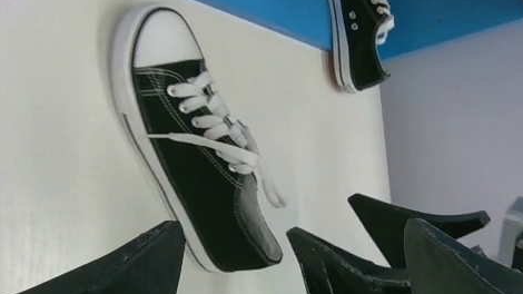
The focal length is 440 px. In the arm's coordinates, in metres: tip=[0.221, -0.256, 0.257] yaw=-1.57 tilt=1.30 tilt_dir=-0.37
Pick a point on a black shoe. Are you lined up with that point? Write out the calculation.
Black shoe: at (200, 153)
Where the gripper would land if lowered straight down: (14, 257)
Offset right in the picture ≈ 0.116 m
Offset up in the picture ≈ 0.093 m
Picture right, in the arm's axes = (cos(yaw), sin(yaw)) = (cos(-1.57), sin(-1.57)) = (0.001, -1.000)
Picture up, in the arm's axes = (-sin(yaw), cos(yaw)) = (1.000, 0.001)
Move = offset right × picture right + offset up × picture up = 0.116 × (0.001, -1.000) + 0.093 × (1.000, 0.001) = (0.093, -0.116) m
Target = tip + move = (0.221, -0.256) + (0.093, -0.116) = (0.314, -0.372) m
Distance to move = √(0.093² + (-0.116)²) = 0.149 m
Lined up (within 0.02 m)? 0.149 ≥ 0.02, so no
